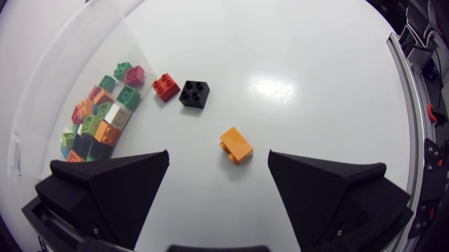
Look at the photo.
Operator: Planning a pinch grasp on the red brick at pixel (165,85): how wide is it?
Robot: 32 mm
Operator: Which one is more distant from the lens: the red brick at pixel (165,85) or the orange brick at pixel (236,145)?
Robot: the red brick
Operator: I need the actual distance from the black brick at pixel (194,93) to the orange brick at pixel (236,145), not the on-screen one.
Robot: 91 mm
Operator: the depth at the black brick at pixel (194,93)?
Robot: 205 mm
